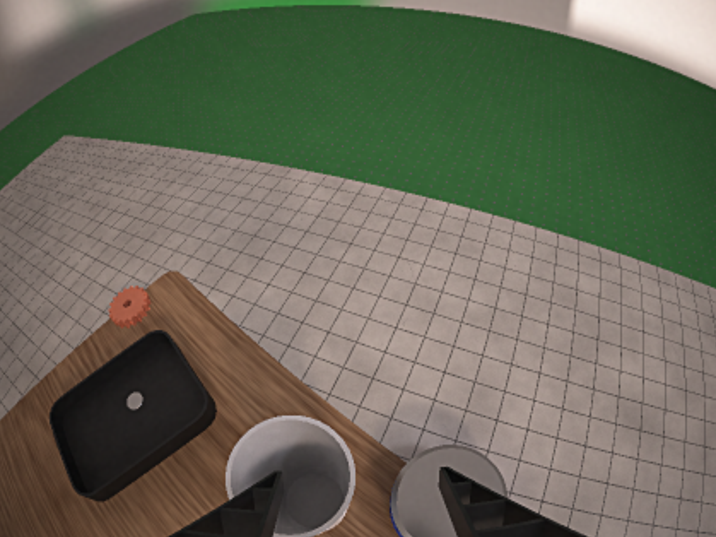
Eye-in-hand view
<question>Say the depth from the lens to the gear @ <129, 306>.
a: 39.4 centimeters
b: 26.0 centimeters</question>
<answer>a: 39.4 centimeters</answer>
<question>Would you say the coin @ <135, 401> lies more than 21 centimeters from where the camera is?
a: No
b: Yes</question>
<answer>b: Yes</answer>
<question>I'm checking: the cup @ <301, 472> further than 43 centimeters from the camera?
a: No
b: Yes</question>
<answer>a: No</answer>
